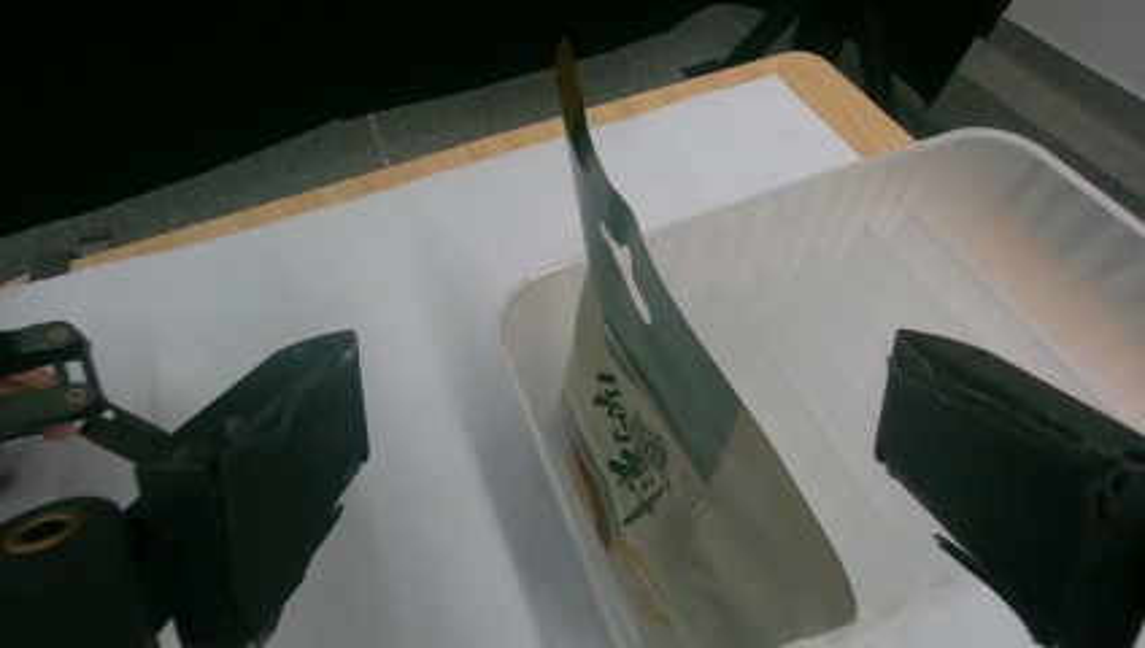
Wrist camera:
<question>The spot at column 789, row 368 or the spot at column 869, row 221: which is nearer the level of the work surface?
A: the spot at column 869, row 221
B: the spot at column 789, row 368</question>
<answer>B: the spot at column 789, row 368</answer>
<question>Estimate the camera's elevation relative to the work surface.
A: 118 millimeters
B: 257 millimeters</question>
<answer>B: 257 millimeters</answer>
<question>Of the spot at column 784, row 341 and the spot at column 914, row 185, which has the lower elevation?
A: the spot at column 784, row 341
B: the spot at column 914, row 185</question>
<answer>A: the spot at column 784, row 341</answer>
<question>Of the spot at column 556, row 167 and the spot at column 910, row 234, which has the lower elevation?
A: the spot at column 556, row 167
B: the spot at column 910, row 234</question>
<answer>A: the spot at column 556, row 167</answer>
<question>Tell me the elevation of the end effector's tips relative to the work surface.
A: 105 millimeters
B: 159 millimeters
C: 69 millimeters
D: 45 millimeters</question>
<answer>B: 159 millimeters</answer>
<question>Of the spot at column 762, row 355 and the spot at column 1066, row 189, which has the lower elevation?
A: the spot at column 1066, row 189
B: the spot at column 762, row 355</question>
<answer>B: the spot at column 762, row 355</answer>
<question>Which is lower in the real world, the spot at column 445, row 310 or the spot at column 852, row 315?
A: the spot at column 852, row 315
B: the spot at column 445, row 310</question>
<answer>B: the spot at column 445, row 310</answer>
